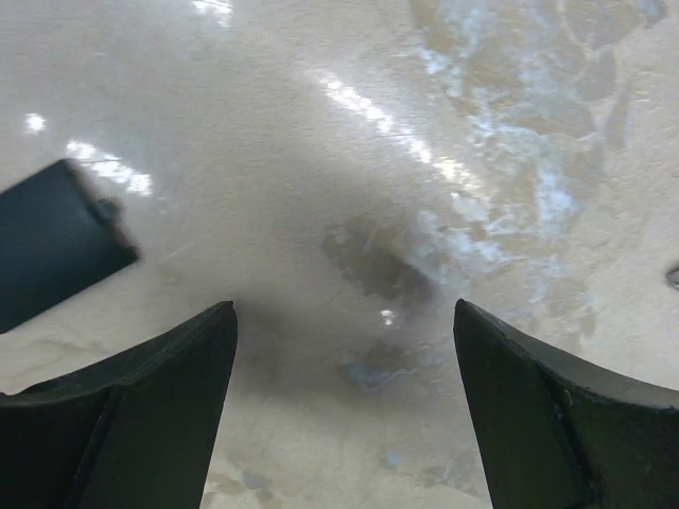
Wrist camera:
Find the depth of the surface at (121, 263). Answer in m. Digits only. -> 0.14
In this picture, how far from the camera is the surface at (28, 49), in m? Digits only. -> 0.12
The surface at (121, 263) is how far from the surface at (521, 259), in m? Digits only. -> 0.15
What's the distance to the surface at (28, 24) from the camera position, in m? Digits only. -> 0.12
Compute the depth of the surface at (392, 273) in camera coordinates. Answer in m. Digits only. -> 0.16
